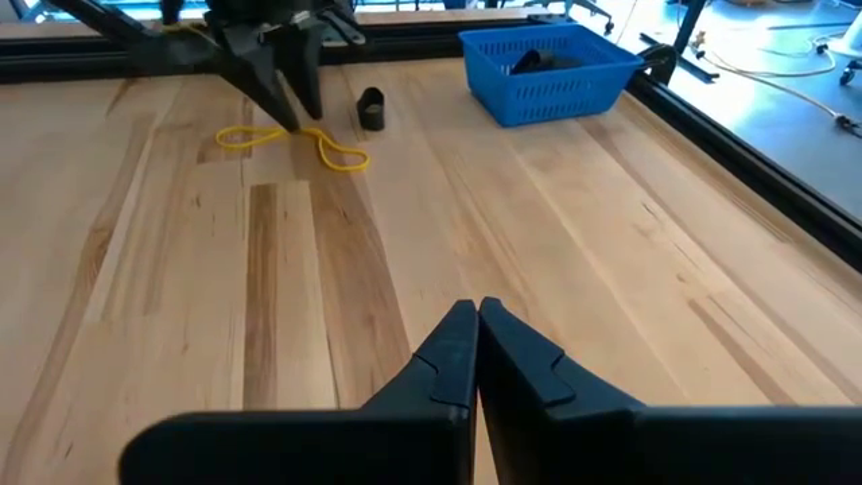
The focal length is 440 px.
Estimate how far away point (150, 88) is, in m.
0.448
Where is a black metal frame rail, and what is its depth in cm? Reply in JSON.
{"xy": [61, 58], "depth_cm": 44.8}
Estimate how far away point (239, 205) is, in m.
0.323
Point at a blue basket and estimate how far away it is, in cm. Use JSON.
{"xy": [552, 94], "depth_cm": 41.0}
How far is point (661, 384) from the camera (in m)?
0.235
